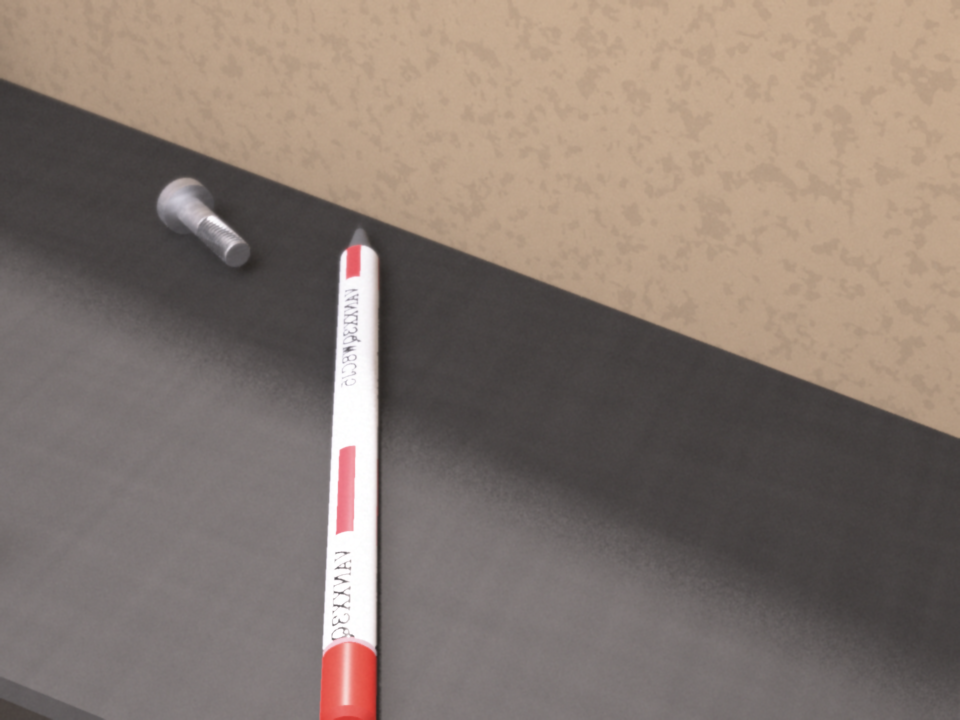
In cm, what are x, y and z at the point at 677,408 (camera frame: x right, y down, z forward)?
(3.5, 0.9, 23.1)

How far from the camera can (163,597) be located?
0.651 feet

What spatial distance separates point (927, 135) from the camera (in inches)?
7.80

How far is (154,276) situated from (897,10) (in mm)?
151

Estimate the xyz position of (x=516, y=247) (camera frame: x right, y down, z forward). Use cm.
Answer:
(0.7, -2.3, 26.1)

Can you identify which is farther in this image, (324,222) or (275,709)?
(324,222)

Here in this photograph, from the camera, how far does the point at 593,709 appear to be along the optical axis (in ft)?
0.60

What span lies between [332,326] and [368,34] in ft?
0.19

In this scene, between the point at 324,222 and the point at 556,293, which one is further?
the point at 324,222

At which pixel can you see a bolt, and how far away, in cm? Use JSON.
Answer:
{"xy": [198, 219], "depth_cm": 26.6}

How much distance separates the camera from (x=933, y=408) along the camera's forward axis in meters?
0.22

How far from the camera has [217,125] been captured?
0.29 metres

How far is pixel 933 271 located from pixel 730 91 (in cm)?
4.4

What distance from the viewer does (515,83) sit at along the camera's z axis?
238mm

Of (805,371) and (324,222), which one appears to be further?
(324,222)

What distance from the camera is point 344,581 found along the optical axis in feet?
0.62

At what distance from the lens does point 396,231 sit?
10.89 inches
